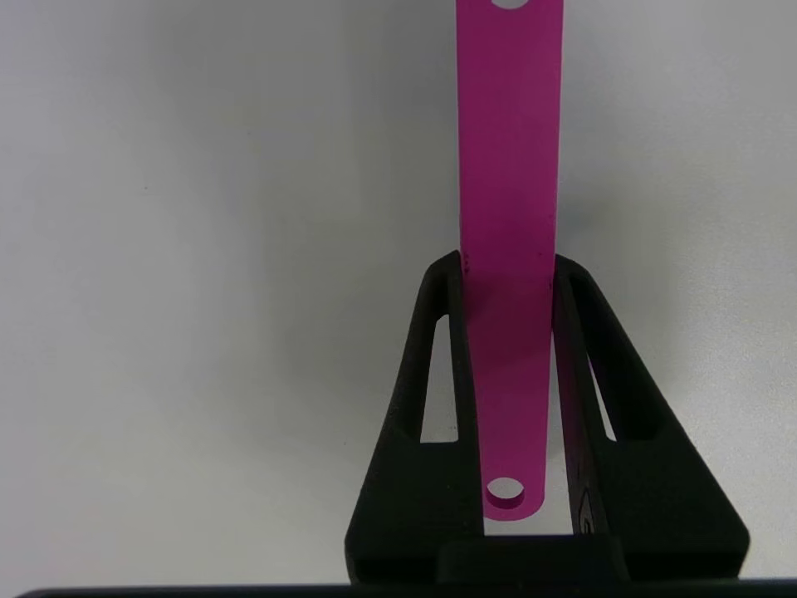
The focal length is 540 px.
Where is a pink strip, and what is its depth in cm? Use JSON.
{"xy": [510, 165], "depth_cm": 10.7}
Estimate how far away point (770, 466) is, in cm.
14.4
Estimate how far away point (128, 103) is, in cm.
13.8
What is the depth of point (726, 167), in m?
0.127
